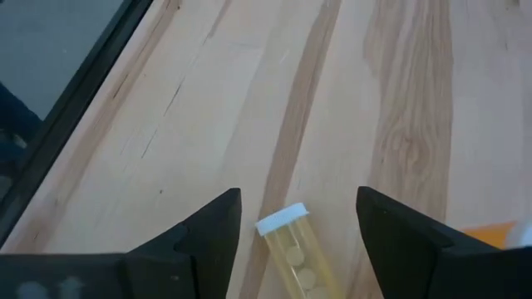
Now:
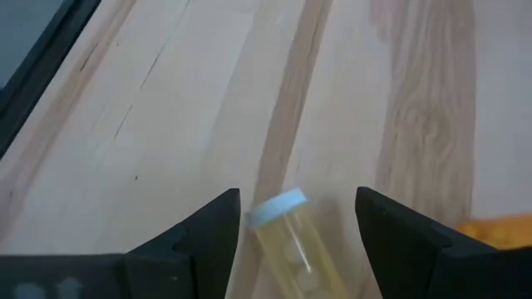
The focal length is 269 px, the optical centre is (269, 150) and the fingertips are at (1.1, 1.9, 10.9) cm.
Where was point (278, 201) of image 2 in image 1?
[282, 214]
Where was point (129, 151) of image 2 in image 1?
[154, 169]
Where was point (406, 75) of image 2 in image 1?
[393, 106]
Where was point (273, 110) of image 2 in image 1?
[278, 134]
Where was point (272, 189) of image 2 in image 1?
[276, 204]
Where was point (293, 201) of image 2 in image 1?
[297, 212]
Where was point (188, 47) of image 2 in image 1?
[205, 80]
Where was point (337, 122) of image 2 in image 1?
[333, 146]
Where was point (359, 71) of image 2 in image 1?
[352, 102]
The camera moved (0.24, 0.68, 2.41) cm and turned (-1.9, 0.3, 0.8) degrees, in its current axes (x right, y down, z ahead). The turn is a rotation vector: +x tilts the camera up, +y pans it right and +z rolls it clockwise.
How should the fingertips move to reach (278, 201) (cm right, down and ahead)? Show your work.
In image 1: (282, 214)
Lens distortion: small
Without the rotation = (282, 214) rotated by (1.9, -0.3, -0.8) degrees = (281, 204)
Parallax in x = 281 − 278 = 3 px, too small to triangulate
Depth by eye ≈ 12.3 cm
Right of the camera = (x − centre x) × depth ÷ focal length = (278 − 269) × 12.3 ÷ 269 = 0.4 cm
Down from the camera = (y − centre y) × depth ÷ focal length = (201 − 150) × 12.3 ÷ 269 = 2.3 cm
Offset = (right, down, depth) − fingertips = (0.4, 2.3, 12.3) − (1.1, 1.9, 10.9) = (-0.7, 0.4, 1.4) cm
Between the fingers? maybe
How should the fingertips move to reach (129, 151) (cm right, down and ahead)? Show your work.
In image 1: (154, 169)
Lens distortion: small
Without the rotation = (154, 169) rotated by (1.9, -0.3, -0.8) degrees = (153, 162)
Parallax in x = 153 − 129 = 24 px
Pixels from centre = 153 − 269 = -116 px
Depth = (focal length × move right − pixels from centre × move ahead) ÷ parallax = (269 × 0.24 − (-116) × 2.41) ÷ 24 = (64.56 − (-279.56)) ÷ 24 = 344.12 ÷ 24 = 14.3 cm
Right of the camera = (x − centre x) × depth ÷ focal length = (129 − 269) × 14.3 ÷ 269 = -7.4 cm
Down from the camera = (y − centre y) × depth ÷ focal length = (151 − 150) × 14.3 ÷ 269 = 0.1 cm
Offset = (right, down, depth) − fingertips = (-7.4, 0.1, 14.3) − (1.1, 1.9, 10.9) = (-8.5, -1.8, 3.4) cm
Between the fingers? no
